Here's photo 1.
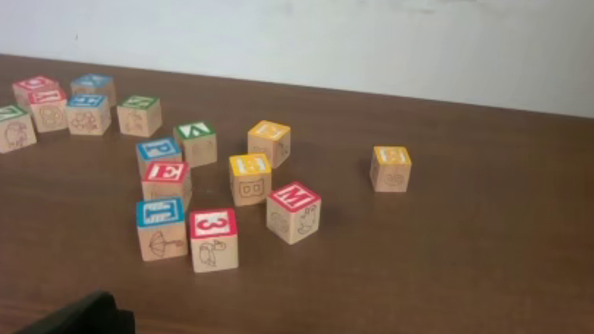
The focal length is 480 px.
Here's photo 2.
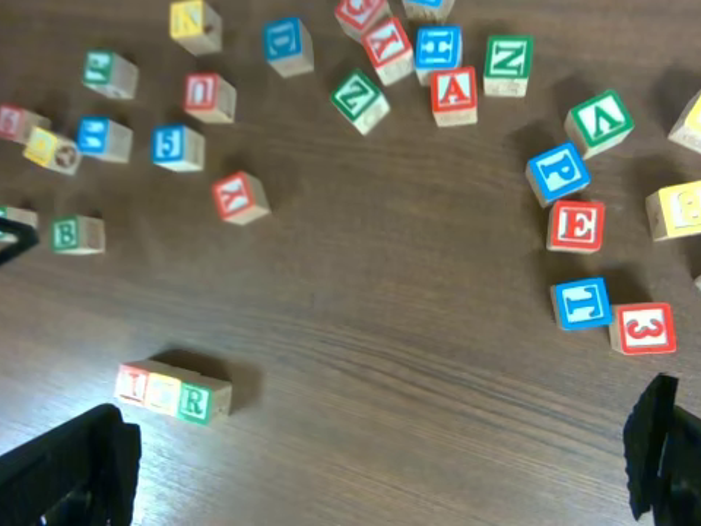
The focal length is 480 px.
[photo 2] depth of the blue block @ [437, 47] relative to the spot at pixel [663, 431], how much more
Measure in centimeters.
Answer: Just about 25.0 cm.
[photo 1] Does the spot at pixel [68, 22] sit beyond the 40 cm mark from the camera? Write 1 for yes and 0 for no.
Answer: 1
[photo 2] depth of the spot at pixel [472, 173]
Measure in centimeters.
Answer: Its depth is about 35.1 cm.
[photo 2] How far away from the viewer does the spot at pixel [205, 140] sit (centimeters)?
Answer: Estimated at 41.8 cm.
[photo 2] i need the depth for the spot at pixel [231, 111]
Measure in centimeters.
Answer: Its depth is about 40.9 cm.
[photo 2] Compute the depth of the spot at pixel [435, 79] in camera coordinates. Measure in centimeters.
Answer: Around 32.9 cm.
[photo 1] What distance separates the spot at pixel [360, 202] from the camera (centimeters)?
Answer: 41.1 cm from the camera.
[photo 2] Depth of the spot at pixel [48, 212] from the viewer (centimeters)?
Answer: About 46.5 cm.
